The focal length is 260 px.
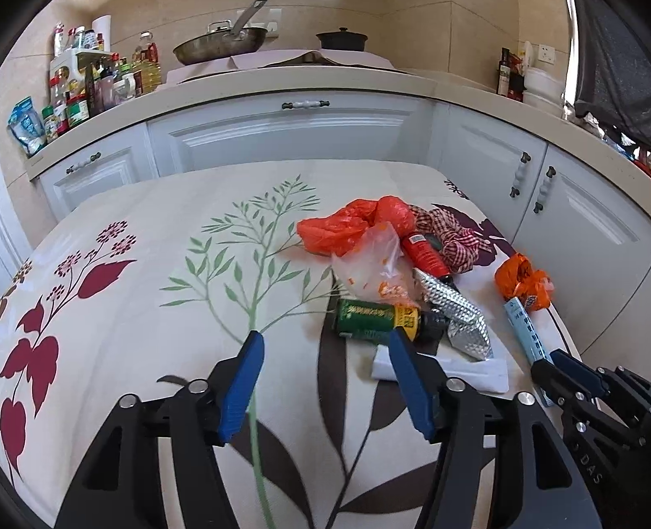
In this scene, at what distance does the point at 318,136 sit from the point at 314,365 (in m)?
0.62

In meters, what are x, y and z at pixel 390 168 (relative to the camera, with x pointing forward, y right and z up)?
(0.397, 0.108, 0.159)

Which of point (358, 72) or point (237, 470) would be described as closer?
point (237, 470)

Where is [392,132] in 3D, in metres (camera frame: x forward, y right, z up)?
(0.678, 0.199, 0.396)

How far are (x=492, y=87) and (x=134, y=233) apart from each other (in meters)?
1.22

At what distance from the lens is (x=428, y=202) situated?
1.010ft

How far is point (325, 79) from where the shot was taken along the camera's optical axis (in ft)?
1.68

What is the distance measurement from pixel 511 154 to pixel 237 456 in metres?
0.72

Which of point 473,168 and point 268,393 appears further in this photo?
point 473,168

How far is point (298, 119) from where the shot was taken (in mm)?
576

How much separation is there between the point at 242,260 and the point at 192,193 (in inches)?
7.76

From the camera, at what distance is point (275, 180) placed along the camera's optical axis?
0.35 meters

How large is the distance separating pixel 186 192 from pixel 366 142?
0.53m

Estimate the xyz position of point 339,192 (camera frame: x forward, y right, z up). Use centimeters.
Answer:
(32.0, 1.8, 9.2)

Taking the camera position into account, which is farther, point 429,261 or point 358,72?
point 358,72

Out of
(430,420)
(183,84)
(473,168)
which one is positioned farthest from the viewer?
(473,168)

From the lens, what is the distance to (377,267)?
15.7 cm

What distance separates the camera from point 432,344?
0.15 m

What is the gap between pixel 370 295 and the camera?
5.94 inches

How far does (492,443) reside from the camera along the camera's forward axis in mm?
98

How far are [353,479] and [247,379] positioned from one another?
76 mm

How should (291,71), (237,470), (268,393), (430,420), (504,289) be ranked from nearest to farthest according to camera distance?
(430,420) → (237,470) → (268,393) → (504,289) → (291,71)

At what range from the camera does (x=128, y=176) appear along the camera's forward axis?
48.1 centimetres
